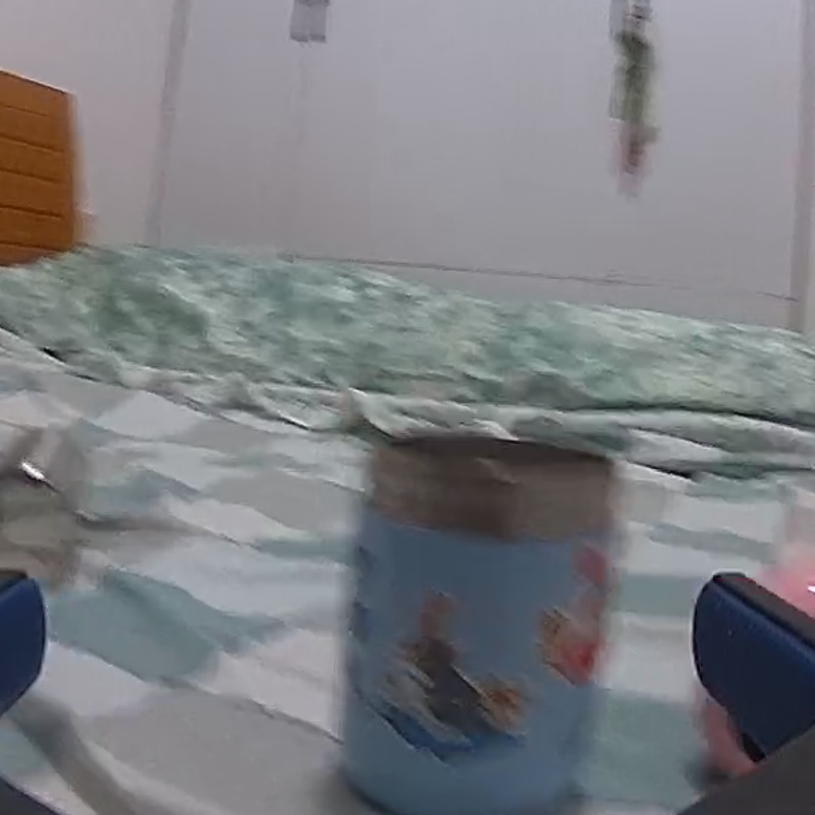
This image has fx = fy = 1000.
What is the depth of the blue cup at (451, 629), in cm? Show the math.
True size ~ 7.4 cm
Edge pixels: (350, 621), (602, 643)
Size in the image = sqrt((602 - 350)**2 + (643 - 621)**2) = 253 px
Depth = focal length * true size / size in the image = 1000 * 7.4 / 253 = 29.2 cm
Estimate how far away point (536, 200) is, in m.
2.33
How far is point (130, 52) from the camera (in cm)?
256.8
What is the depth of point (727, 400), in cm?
103.4
